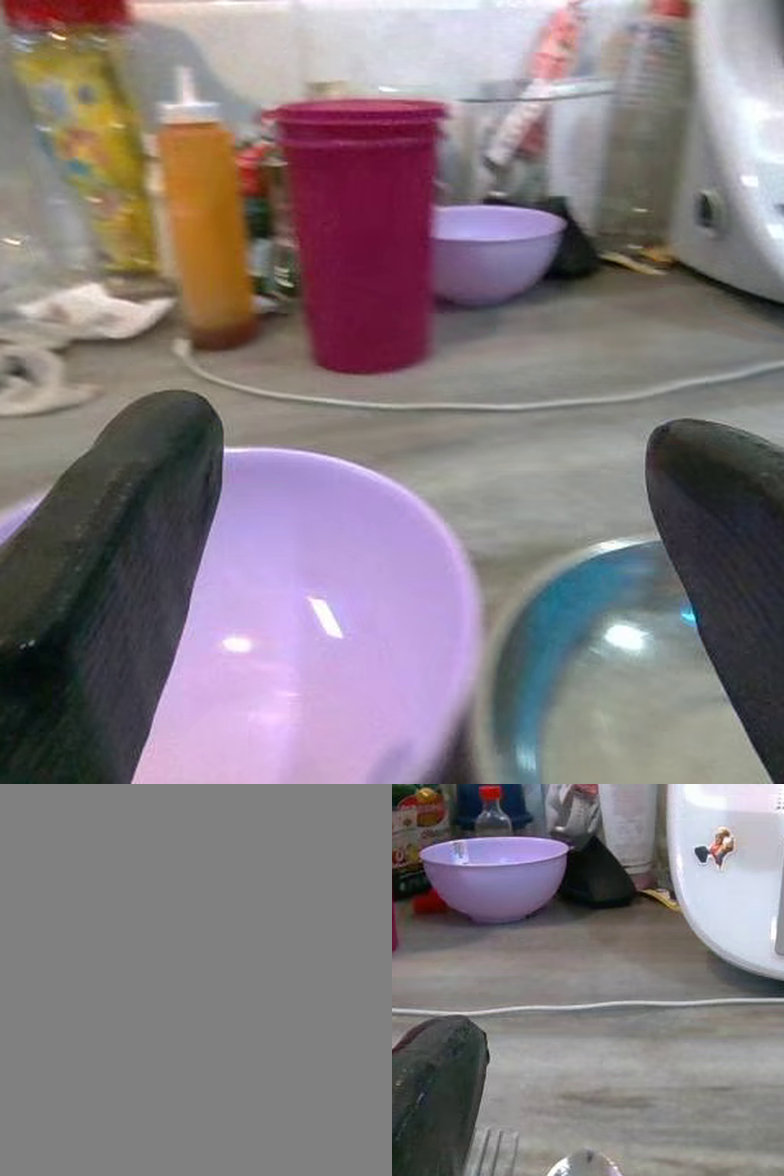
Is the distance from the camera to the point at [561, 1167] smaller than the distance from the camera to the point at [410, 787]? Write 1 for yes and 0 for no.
1
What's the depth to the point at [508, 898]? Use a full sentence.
The point at [508, 898] sits 48.3 cm from the camera.
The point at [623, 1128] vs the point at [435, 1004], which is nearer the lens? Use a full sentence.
The nearer to the camera, of the point at [623, 1128] and the point at [435, 1004], is the point at [623, 1128].
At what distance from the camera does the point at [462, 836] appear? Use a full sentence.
The z-distance from the camera to the point at [462, 836] is 62.6 cm.
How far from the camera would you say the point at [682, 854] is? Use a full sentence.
In this image, the depth of the point at [682, 854] is roughly 38.0 cm.
